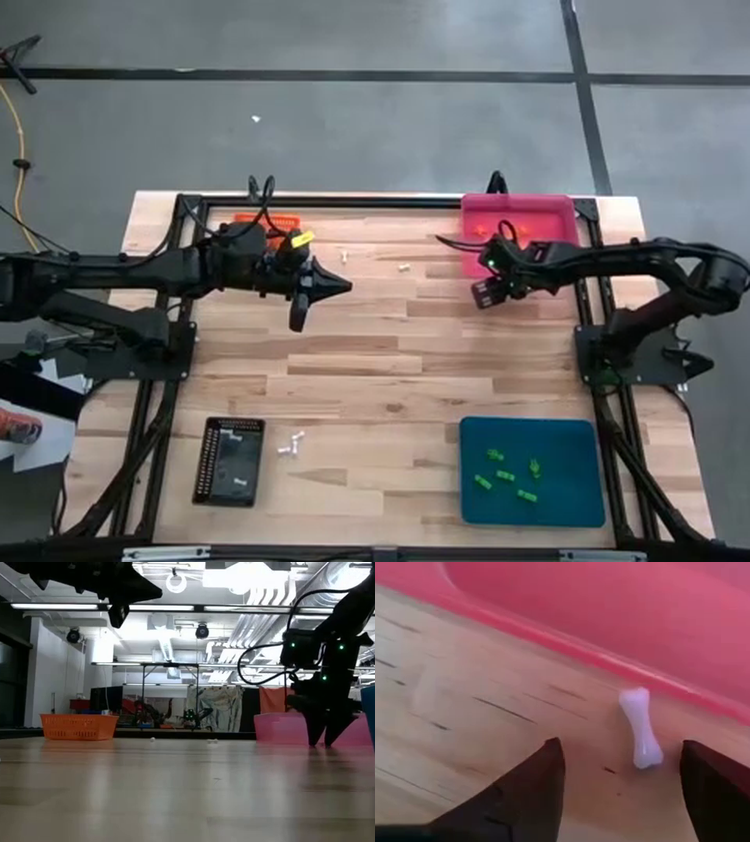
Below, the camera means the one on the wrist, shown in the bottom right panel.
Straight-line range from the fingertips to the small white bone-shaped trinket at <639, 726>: 0.01 m.
